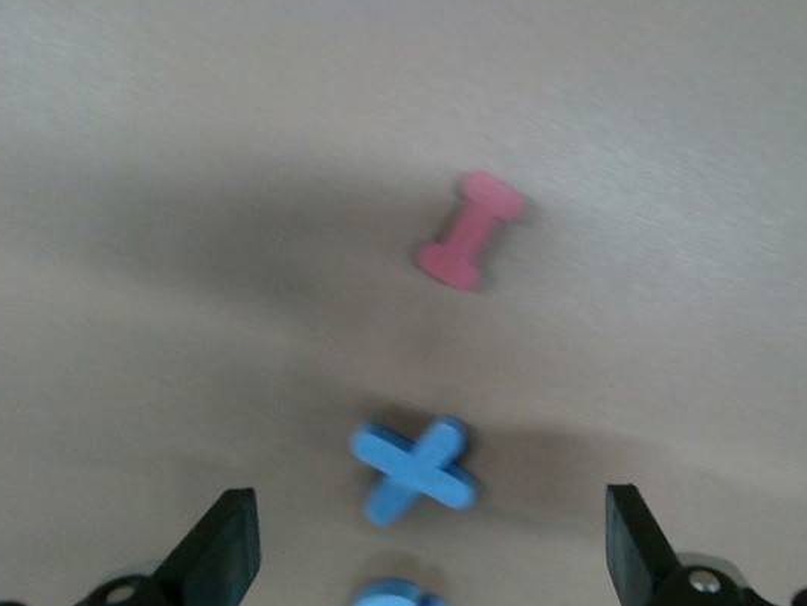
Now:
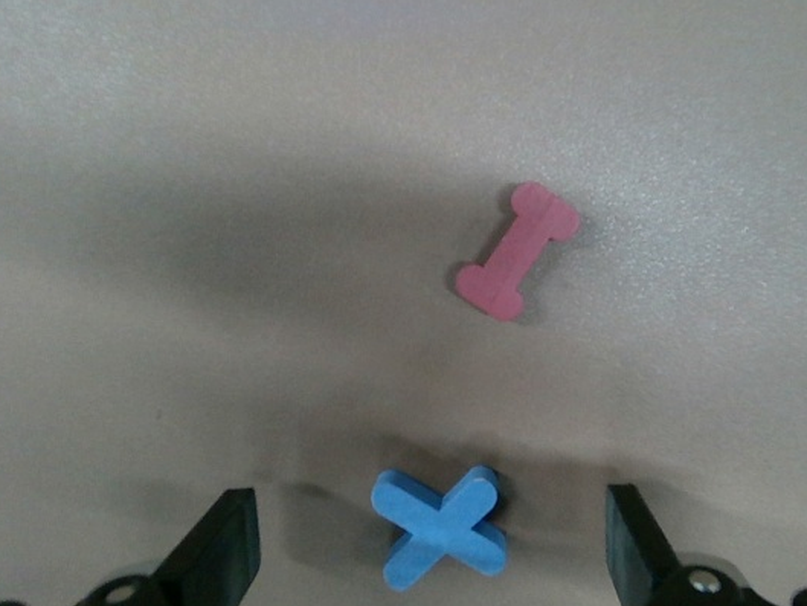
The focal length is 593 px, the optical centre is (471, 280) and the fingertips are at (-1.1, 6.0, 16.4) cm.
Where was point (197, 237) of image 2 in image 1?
[193, 227]
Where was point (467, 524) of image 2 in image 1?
[437, 466]
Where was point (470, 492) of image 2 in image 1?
[438, 438]
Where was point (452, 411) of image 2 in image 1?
[418, 368]
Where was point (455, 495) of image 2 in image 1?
[425, 441]
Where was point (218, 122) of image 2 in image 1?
[210, 126]
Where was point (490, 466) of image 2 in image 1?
[455, 415]
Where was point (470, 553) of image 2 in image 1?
[441, 491]
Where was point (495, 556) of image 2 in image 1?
[463, 493]
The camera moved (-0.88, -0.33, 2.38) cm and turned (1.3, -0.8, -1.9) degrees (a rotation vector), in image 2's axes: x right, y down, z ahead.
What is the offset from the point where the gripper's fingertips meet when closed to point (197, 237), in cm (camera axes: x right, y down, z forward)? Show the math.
Match in image 1: (193, 227)
Lens distortion: small
Without the rotation = (193, 227) rotated by (-1.3, 0.8, 1.9) degrees = (205, 232)
Parallax in x = 205 - 197 = 8 px, too small to triangulate
Depth by eye: about 14.7 cm
Right of the camera = (x - centre x) * depth / focal length = (197 - 471) * 14.7 / 593 = -6.8 cm
Down from the camera = (y - centre y) * depth / focal length = (237 - 280) * 14.7 / 593 = -1.1 cm
Offset = (right, down, depth) - fingertips = (-6.8, -1.1, 14.7) - (-1.1, 6.0, 16.4) = (-5.7, -7.1, -1.7) cm
Between the fingers? no
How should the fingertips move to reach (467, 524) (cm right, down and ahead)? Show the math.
Match in image 1: (437, 466)
Lens distortion: small
Without the rotation = (437, 466) rotated by (-1.3, 0.8, 1.9) degrees = (439, 480)
Parallax in y = 480 - 524 = -44 px
Pixels from centre = 480 - 280 = 200 px
Depth = (focal length * move down - pixels from centre * move ahead) / parallax = (593 * (-0.33) - 200 * 2.38) / (-44) = (-195.69 - 476) / (-44) = -671.69 / (-44) = 15.3 cm
Right of the camera = (x - centre x) * depth / focal length = (467 - 471) * 15.3 / 593 = -0.1 cm
Down from the camera = (y - centre y) * depth / focal length = (524 - 280) * 15.3 / 593 = 6.3 cm
Offset = (right, down, depth) - fingertips = (-0.1, 6.3, 15.3) - (-1.1, 6.0, 16.4) = (1.0, 0.3, -1.1) cm
Between the fingers? yes
